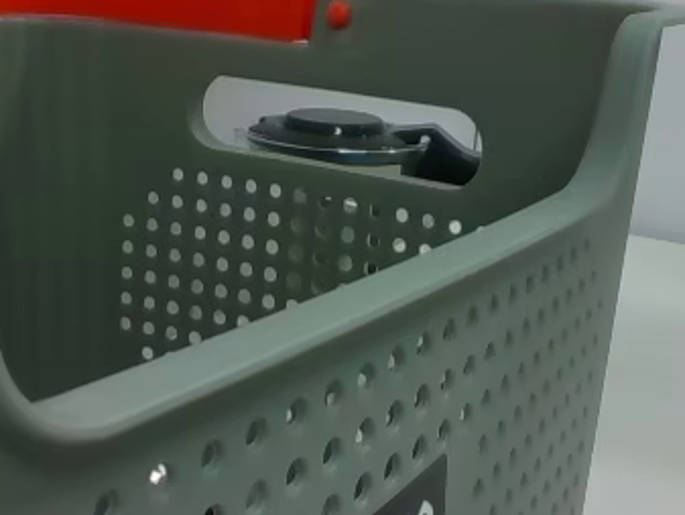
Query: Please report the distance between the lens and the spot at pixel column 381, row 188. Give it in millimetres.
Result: In camera coordinates, the spot at pixel column 381, row 188 has a depth of 415 mm.
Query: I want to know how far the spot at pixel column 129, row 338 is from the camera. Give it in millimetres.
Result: Looking through the camera, the spot at pixel column 129, row 338 is about 471 mm away.
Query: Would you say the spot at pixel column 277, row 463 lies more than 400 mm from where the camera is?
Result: no
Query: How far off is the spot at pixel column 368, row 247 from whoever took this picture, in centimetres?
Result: The distance from the camera to the spot at pixel column 368, row 247 is 41.9 cm.
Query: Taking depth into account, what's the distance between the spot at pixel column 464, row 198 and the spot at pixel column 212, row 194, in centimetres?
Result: The distance from the spot at pixel column 464, row 198 to the spot at pixel column 212, row 194 is 9.9 cm.
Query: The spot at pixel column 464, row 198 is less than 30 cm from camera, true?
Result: no
